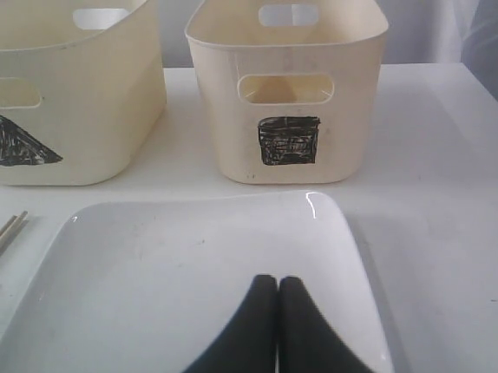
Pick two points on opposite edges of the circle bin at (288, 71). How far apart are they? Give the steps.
Real span ≈ 15.2 cm
Opposite edges: (201, 91), (375, 91)
Apparent span = 375 - 201 = 174 px
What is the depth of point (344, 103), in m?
0.37
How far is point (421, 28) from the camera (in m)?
0.75
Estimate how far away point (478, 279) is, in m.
0.34
